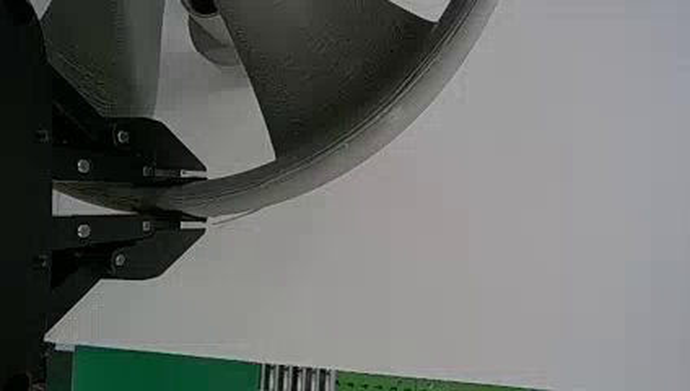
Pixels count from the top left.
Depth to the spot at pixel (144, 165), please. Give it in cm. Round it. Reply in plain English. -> The distance from the camera to the spot at pixel (144, 165) is 12 cm.
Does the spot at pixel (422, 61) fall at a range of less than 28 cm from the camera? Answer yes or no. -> Yes
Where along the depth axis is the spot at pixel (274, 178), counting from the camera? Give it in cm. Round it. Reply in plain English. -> In this image, the depth of the spot at pixel (274, 178) is roughly 12 cm.
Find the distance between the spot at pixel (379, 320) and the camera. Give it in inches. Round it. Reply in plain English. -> The distance between the lens and the spot at pixel (379, 320) is 13 in.
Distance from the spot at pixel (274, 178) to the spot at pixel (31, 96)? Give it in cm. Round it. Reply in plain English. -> Measured in 3D, the distance from the spot at pixel (31, 96) to the spot at pixel (274, 178) is 7 cm.
